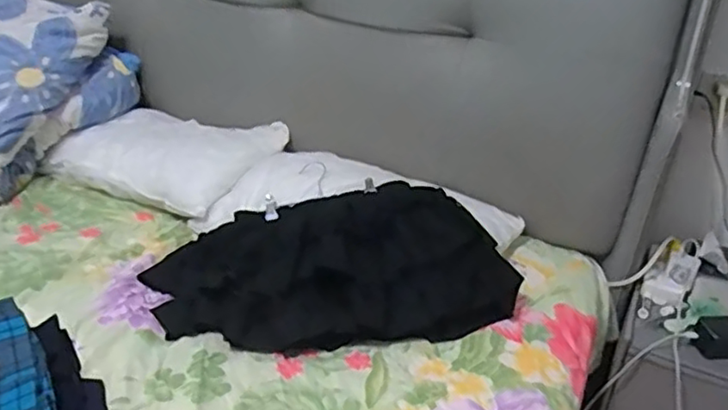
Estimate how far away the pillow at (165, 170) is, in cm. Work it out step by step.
Edge pixels: (42, 170), (289, 133)
Actual span ~ 51.4 cm
Span in the image = sqrt((289 - 42)**2 + (170 - 133)**2) = 250 px
Focal length ~ 630 px
Depth = focal length * actual span / span in the image = 630 * 51.4 / 250 = 129.5 cm
